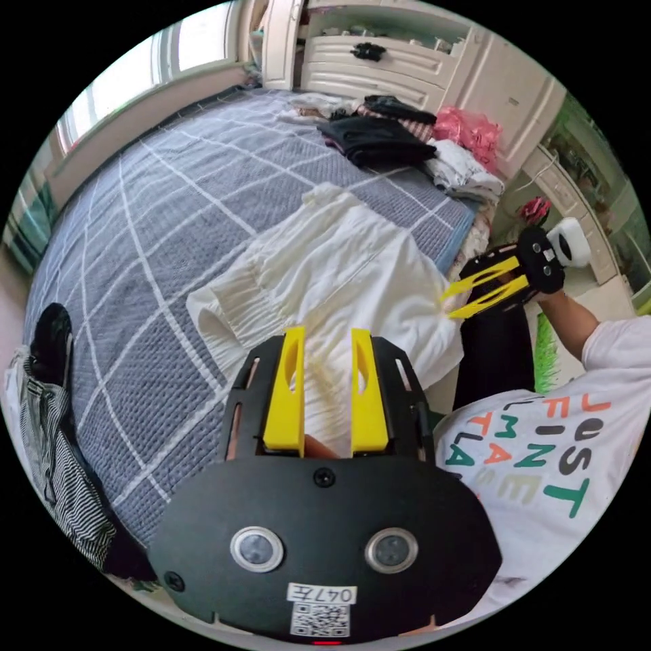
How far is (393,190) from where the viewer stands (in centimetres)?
36.2

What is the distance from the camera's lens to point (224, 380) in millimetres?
197

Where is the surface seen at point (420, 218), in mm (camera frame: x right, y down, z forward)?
(196, -243, 341)

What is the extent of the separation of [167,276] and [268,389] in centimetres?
29.1

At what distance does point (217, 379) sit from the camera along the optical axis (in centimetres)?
19.6

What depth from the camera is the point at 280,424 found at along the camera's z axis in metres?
0.067

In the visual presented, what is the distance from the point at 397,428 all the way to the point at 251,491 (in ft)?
0.182

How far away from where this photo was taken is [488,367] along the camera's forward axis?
289 millimetres

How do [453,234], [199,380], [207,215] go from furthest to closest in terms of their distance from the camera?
[453,234] → [207,215] → [199,380]

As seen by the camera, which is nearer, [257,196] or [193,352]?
[193,352]

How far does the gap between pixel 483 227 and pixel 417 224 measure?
1.021 ft

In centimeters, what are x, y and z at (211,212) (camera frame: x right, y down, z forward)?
(-22.0, -22.2, 27.4)

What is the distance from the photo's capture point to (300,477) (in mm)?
46

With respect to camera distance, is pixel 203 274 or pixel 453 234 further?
pixel 453 234

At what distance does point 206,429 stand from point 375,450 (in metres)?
0.205

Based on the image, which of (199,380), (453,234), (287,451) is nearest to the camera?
(287,451)

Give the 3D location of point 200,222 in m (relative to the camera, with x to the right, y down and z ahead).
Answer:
(-0.233, -0.197, 0.264)

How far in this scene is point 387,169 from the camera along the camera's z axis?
391mm

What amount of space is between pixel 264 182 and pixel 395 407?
0.452 meters

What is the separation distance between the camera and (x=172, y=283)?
223 mm

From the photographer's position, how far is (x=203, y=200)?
0.283m

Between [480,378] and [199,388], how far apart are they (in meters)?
0.460

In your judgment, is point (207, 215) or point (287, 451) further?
point (207, 215)
